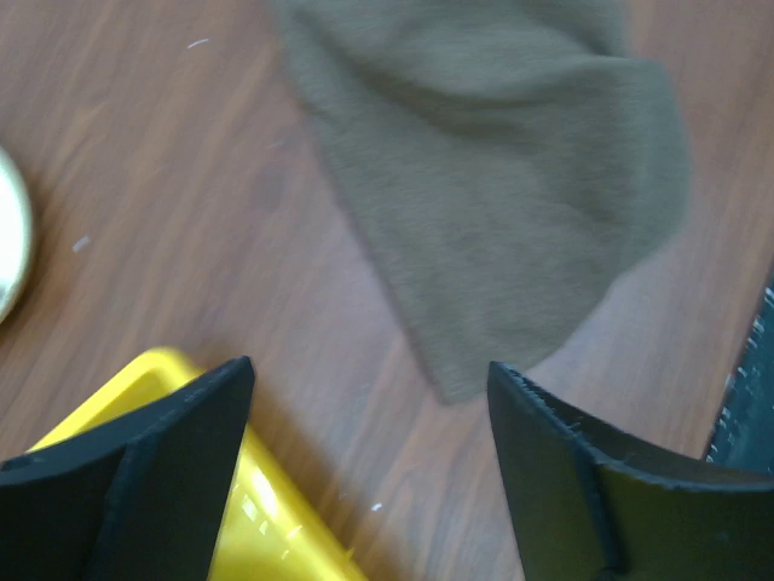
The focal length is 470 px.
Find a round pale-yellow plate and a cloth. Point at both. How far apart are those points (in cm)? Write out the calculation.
Round pale-yellow plate: pixel (15, 202), depth ≈ 36.1 cm
Cloth: pixel (506, 154), depth ≈ 36.1 cm
Gap in the image plane ≈ 38.2 cm
Depth gap = 36.1 - 36.1 = 0.0 cm
Straight-line distance = √(gap in the image plane² + depth gap²) = √(38.2² + 0.0²) = 38.2 cm
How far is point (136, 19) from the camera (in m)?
0.395
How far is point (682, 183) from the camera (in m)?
0.351
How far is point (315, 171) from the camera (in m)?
0.369
